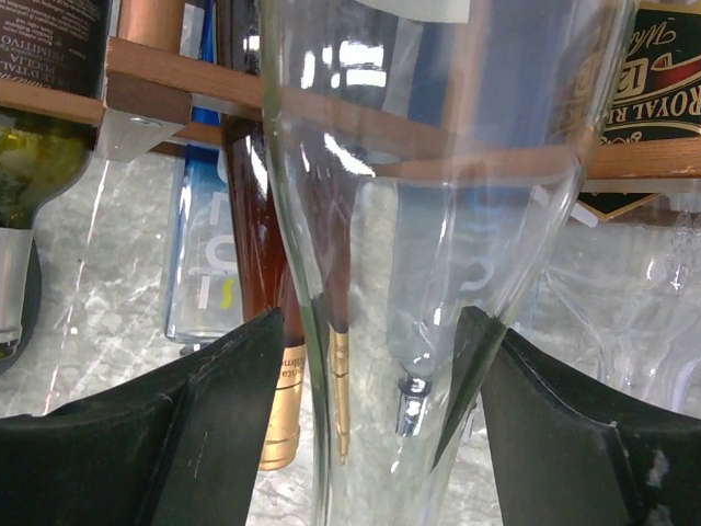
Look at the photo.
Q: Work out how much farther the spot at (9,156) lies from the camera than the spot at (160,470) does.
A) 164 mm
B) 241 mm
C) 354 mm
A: A) 164 mm
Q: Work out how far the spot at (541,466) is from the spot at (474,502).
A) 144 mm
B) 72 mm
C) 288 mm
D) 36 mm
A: C) 288 mm
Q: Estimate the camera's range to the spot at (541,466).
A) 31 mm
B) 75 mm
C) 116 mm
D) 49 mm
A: B) 75 mm
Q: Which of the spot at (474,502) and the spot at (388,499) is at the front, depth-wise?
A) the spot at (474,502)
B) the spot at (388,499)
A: B) the spot at (388,499)
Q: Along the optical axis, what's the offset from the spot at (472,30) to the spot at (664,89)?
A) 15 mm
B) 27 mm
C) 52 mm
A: C) 52 mm
